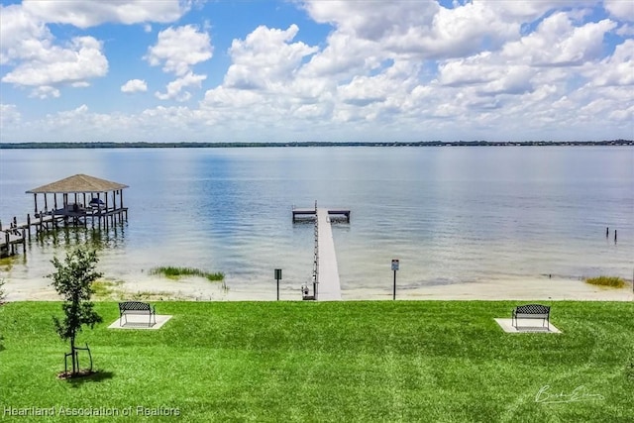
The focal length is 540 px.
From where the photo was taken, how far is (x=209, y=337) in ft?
43.5

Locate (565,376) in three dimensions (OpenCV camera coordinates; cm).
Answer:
(501, 334, 1086)

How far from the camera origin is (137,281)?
26359 millimetres

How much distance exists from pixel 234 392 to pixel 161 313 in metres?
5.94

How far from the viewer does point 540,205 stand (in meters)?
58.8

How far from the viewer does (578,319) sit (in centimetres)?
1458

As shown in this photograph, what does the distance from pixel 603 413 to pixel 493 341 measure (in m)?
3.68

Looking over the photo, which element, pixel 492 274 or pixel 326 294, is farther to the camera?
pixel 492 274

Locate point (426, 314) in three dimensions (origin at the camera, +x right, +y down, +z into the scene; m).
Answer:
(3.05, 2.87, 14.98)

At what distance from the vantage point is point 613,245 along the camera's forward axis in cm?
3700

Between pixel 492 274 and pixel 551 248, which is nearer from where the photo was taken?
pixel 492 274

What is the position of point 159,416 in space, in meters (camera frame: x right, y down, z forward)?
(-2.68, 3.49, 9.16)

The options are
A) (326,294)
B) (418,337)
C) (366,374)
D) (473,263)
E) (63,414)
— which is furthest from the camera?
(473,263)

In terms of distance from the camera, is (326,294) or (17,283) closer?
(326,294)

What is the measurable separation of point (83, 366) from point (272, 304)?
6095 mm

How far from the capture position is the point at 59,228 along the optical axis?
46812 millimetres

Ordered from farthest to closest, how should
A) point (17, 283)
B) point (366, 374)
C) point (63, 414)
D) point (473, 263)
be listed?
point (473, 263) > point (17, 283) > point (366, 374) > point (63, 414)

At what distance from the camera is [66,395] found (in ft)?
32.2

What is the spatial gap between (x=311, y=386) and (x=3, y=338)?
778 centimetres

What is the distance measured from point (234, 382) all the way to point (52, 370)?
3847 millimetres

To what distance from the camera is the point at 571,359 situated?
11.9 metres

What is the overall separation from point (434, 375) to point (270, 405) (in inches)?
136

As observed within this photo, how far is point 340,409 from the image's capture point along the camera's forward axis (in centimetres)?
944
